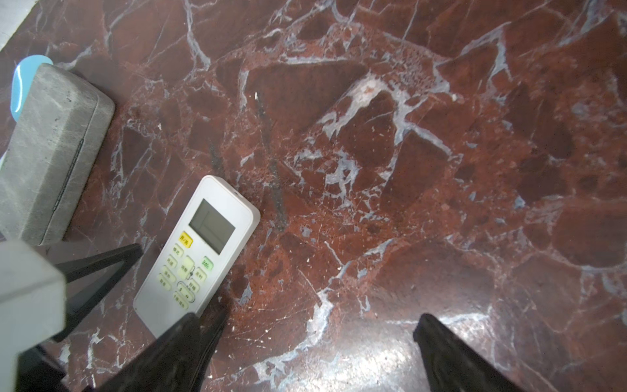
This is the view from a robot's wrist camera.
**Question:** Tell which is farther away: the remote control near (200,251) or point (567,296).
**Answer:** the remote control near (200,251)

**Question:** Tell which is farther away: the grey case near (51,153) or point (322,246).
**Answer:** the grey case near (51,153)

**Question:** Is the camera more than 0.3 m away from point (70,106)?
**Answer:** nope

